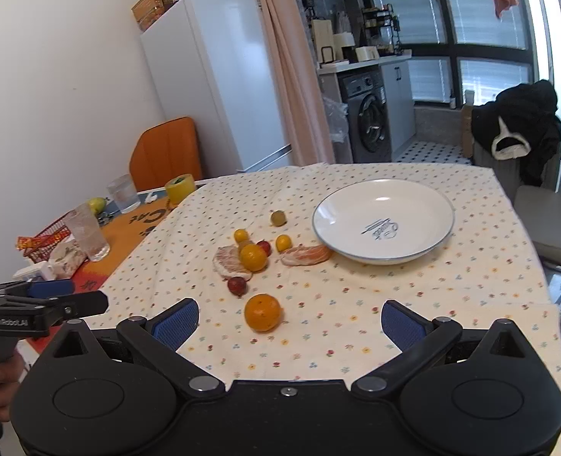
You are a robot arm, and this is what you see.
[request] I want to know how far the spot at pixel [274, 54] is from the camera. A rough figure will do.
[reply] 116 centimetres.
[request] Figure out whether the orange chair seen at [167, 152] or the spot at pixel [330, 453] is nearer the camera.
[reply] The spot at pixel [330, 453].
[request] how far away is the dark red plum seen at [237, 285] from the camera in this shot
A rough figure will do.
[reply] 36 centimetres.
[request] Tell me which of the fridge seen at [219, 76] and the spot at pixel [353, 73] sits nearer to the lens.
[reply] The fridge seen at [219, 76].
[request] How far is the empty white plate seen at [414, 244] from where the picture was taken? A rough figure will do.
[reply] 36 centimetres.
[request] How far is the empty white plate seen at [414, 244] from the orange chair seen at [167, 152]? A rough figure will do.
[reply] 125 centimetres.
